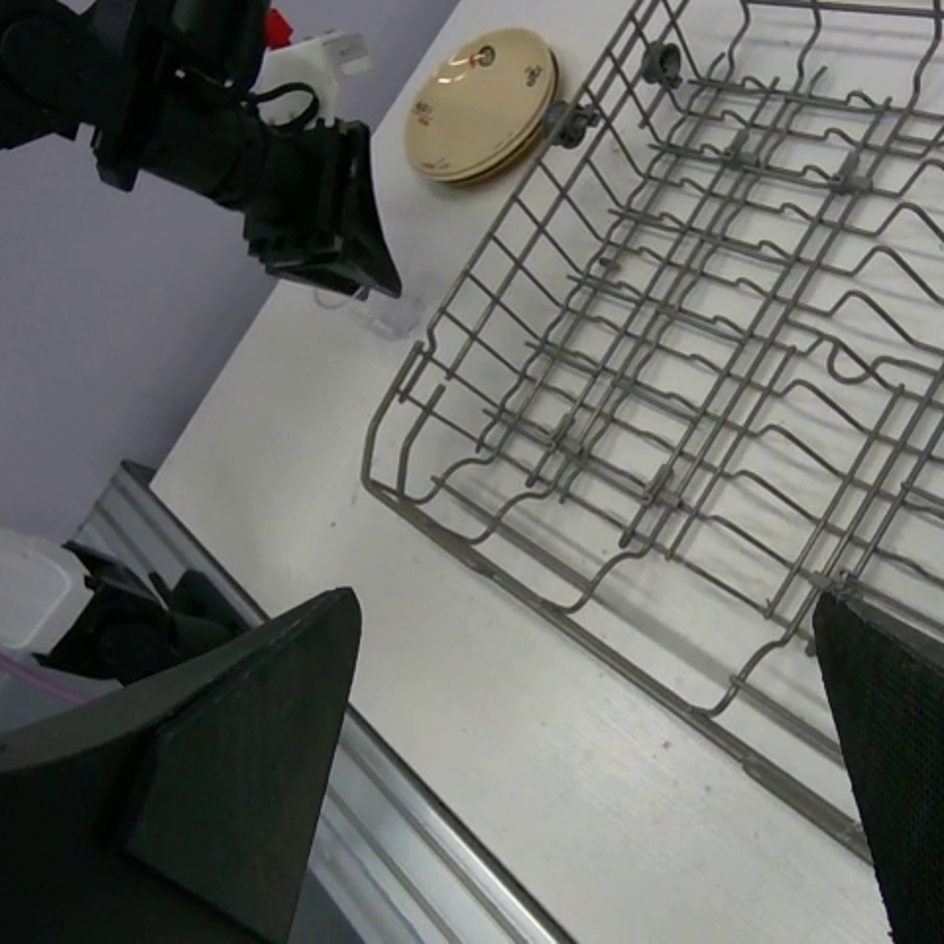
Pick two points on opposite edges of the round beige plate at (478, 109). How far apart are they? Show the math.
Real size: about 15.0 cm
Opposite edges: (423, 172), (540, 39)
Apparent size = sqrt((540 - 423)^2 + (172 - 39)^2) = 177 px
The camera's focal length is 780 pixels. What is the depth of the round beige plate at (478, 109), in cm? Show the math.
Distance from the camera = focal length * real size / apparent size = 780 * 15.0 / 177 = 66.1 cm
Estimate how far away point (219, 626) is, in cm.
59.7
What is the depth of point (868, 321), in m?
0.454
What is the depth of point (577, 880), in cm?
43.0
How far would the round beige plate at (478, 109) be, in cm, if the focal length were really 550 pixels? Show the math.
Distance from the camera = focal length * real size / apparent size = 550 * 15.0 / 177 = 46.6 cm
